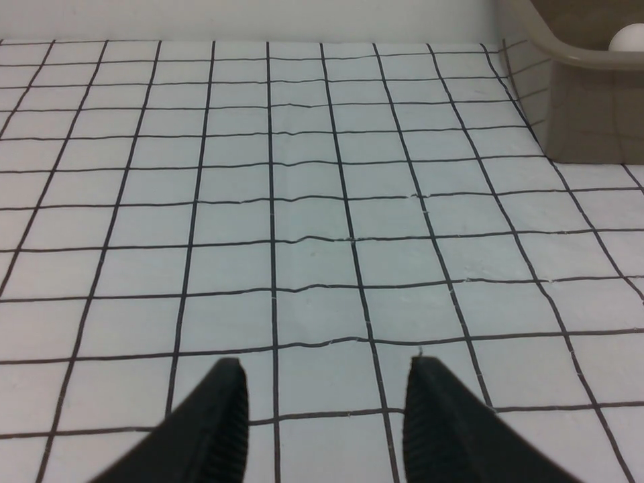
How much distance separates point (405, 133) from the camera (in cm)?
44.4

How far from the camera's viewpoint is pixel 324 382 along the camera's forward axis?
27.9cm

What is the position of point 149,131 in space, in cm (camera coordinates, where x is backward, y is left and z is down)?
(-44.2, 12.6, -8.0)

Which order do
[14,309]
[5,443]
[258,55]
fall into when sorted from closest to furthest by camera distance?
[5,443] < [14,309] < [258,55]

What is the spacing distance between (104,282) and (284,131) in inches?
7.12

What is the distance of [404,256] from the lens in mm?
345

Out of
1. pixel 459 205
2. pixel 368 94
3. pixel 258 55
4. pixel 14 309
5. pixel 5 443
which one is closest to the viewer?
pixel 5 443

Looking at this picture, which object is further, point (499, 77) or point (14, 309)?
point (499, 77)

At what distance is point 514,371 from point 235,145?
0.803 ft

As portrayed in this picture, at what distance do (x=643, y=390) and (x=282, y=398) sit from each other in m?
0.17

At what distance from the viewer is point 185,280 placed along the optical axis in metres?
0.33

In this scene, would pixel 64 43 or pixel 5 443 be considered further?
pixel 64 43

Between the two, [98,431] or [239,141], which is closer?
[98,431]

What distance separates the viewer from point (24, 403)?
269 millimetres

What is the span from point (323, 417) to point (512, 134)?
0.27m

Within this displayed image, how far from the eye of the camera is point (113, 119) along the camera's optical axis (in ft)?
1.48

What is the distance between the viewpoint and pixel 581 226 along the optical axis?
14.48 inches

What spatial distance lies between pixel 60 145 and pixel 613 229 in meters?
0.37

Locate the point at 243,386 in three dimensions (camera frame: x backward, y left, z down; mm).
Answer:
(-105, 14, 25)

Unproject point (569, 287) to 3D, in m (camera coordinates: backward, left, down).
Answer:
(-0.329, -0.133, 0.025)

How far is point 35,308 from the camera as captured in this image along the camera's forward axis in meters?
0.31

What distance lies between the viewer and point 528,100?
1.436ft

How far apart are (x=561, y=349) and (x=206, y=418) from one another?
0.25 metres
